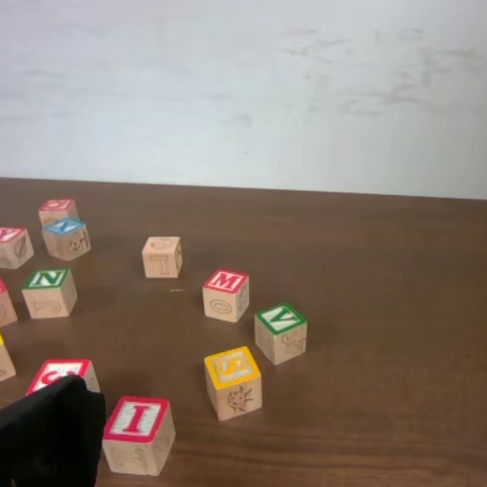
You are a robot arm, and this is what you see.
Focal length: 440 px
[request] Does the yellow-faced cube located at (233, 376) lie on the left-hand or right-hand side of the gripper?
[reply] left
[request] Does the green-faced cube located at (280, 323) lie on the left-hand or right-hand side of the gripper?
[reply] left
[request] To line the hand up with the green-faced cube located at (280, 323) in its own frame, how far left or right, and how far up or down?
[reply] left 2.0 centimeters, down 12.1 centimeters
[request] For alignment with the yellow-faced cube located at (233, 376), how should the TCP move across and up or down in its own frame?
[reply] left 4.8 centimeters, down 12.4 centimeters
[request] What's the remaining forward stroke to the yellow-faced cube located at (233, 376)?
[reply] 14.9 centimeters
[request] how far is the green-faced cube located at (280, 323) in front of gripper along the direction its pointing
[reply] 20.2 centimeters
